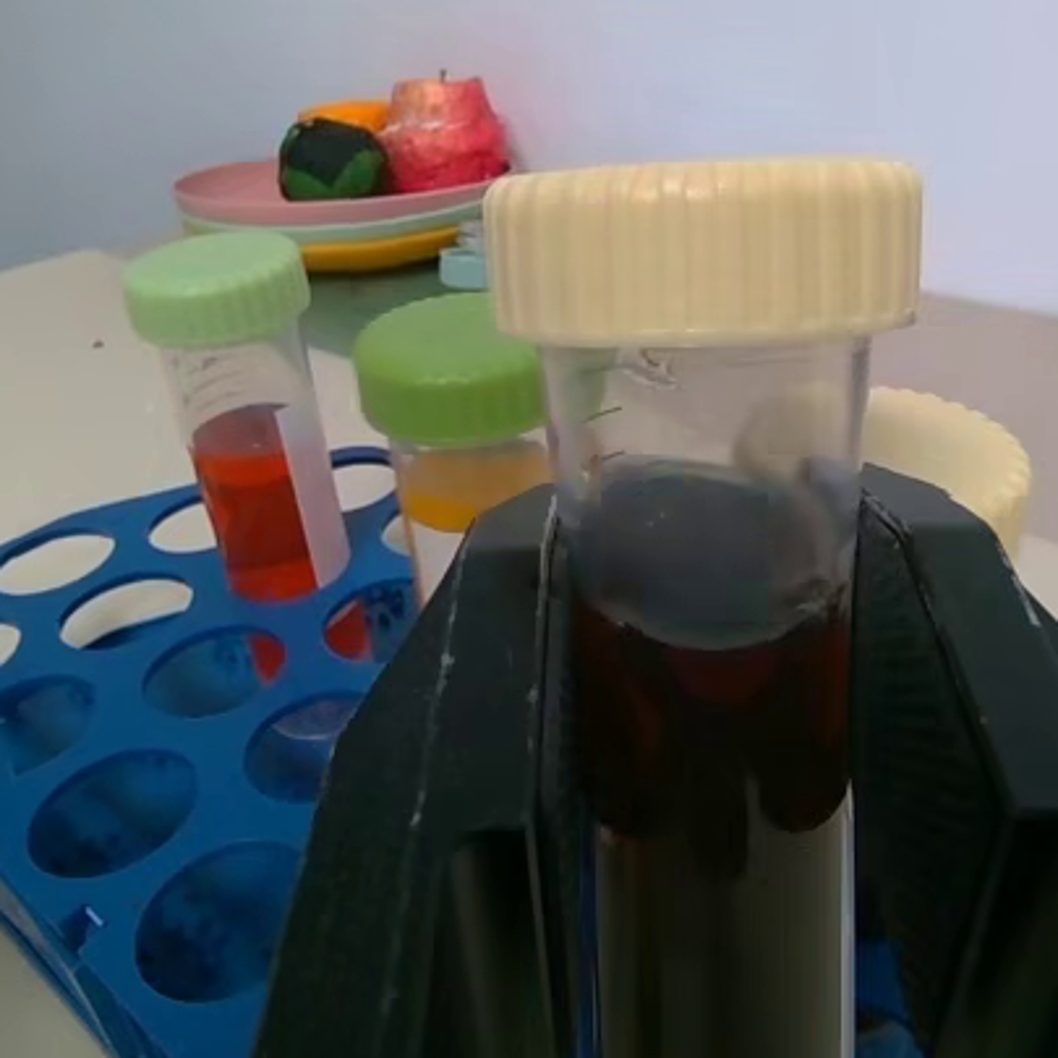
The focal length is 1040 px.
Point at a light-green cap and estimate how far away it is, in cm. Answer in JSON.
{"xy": [210, 291], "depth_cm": 18.4}
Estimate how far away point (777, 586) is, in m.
0.07
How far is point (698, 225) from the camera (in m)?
0.07
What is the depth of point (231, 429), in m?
0.20
